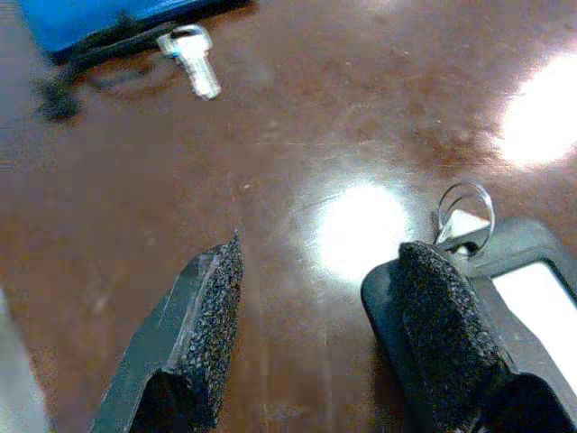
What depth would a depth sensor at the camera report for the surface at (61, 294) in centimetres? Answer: 11.0
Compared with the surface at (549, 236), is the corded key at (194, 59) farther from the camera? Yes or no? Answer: Yes
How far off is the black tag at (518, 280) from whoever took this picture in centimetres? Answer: 11.3
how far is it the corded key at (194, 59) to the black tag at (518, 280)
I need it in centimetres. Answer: 15.6
